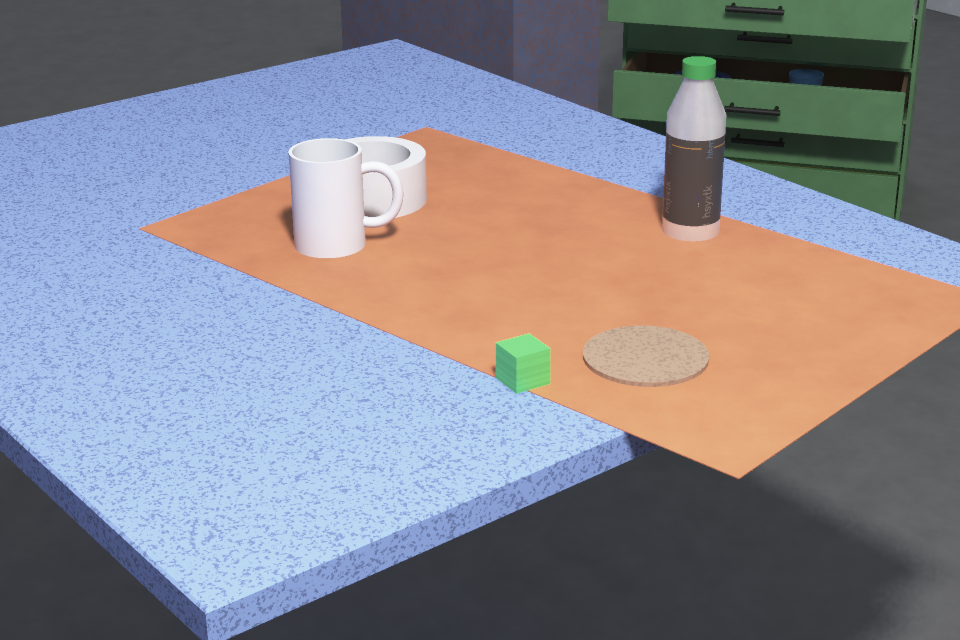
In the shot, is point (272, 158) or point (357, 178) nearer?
point (357, 178)

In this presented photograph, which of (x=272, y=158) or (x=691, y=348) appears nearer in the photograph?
(x=691, y=348)

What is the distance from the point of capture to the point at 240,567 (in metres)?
1.045

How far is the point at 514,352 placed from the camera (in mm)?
1246

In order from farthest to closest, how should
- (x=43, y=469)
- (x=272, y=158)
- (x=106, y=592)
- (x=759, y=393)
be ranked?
(x=106, y=592), (x=272, y=158), (x=759, y=393), (x=43, y=469)

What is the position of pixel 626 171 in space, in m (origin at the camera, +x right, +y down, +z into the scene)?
(0.151, -0.154, 1.687)

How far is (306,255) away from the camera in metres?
1.495

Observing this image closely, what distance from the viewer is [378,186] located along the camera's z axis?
5.106ft

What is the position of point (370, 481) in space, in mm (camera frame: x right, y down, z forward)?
(-76, 113, 1139)

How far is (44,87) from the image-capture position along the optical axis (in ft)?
13.472

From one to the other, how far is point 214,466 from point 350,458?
0.096 m

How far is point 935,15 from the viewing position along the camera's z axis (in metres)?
4.643

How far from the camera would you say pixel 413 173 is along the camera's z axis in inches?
61.89

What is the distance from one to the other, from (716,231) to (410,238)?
286 millimetres

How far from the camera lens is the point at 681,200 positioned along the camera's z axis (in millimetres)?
1503

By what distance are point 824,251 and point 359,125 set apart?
581 millimetres

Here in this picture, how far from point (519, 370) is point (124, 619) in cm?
103.0
